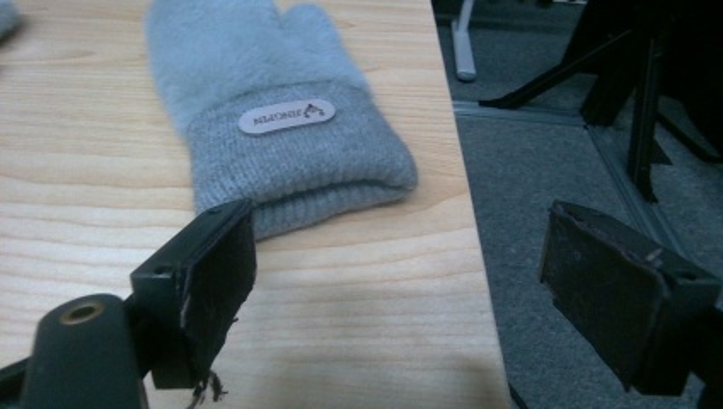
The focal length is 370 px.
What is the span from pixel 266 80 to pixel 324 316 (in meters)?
0.105

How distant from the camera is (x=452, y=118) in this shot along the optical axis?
0.670 ft

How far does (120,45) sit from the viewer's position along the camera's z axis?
0.244 meters

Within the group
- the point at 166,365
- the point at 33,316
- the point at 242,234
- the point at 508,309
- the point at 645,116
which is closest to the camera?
the point at 166,365

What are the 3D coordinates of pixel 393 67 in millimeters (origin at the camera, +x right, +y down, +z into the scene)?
(21, -88, 237)

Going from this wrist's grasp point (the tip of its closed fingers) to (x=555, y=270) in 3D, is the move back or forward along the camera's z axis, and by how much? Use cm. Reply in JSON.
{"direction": "back", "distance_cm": 2.4}

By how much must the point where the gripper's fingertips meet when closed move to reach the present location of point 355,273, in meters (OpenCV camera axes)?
(-0.011, 0.019, 0.024)

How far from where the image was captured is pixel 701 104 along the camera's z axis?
3.770 ft

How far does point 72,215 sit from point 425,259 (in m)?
0.143

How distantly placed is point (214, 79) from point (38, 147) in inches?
3.65

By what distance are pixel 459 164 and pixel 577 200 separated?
0.991m

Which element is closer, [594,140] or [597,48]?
[597,48]

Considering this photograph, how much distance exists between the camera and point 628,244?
70 millimetres

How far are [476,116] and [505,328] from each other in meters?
0.741

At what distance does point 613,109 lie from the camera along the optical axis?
1202mm

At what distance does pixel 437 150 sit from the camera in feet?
0.605

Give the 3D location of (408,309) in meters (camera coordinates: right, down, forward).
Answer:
(0.016, 0.036, 0.128)

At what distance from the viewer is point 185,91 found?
168 millimetres

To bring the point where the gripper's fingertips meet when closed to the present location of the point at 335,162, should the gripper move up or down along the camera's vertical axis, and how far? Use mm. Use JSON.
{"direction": "up", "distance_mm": 21}

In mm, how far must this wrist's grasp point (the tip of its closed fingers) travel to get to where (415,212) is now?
47

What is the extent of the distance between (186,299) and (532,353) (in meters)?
0.806

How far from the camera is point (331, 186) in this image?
139mm

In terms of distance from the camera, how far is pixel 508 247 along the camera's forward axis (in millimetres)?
894

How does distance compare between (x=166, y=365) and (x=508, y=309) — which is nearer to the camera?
(x=166, y=365)

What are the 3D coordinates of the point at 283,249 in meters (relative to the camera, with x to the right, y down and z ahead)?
(-0.029, 0.017, 0.142)

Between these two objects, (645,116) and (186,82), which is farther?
(645,116)

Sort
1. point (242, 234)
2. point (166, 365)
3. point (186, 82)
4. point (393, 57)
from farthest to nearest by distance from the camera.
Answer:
point (393, 57), point (186, 82), point (242, 234), point (166, 365)
